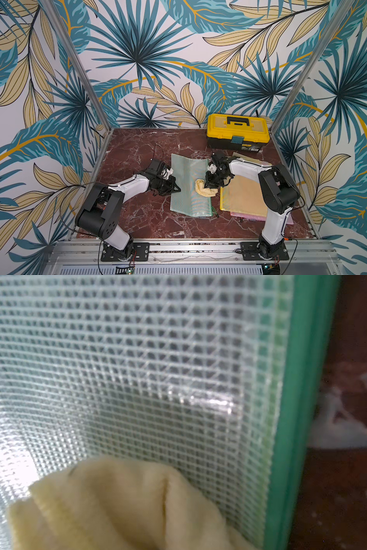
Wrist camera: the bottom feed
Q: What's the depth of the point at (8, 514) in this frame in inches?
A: 3.3
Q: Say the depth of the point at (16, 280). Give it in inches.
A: 3.1
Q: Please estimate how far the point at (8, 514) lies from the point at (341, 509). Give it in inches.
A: 3.9
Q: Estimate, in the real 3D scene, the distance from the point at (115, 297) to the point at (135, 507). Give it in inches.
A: 2.2
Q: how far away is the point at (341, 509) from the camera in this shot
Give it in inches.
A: 2.6
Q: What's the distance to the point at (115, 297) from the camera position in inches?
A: 2.7
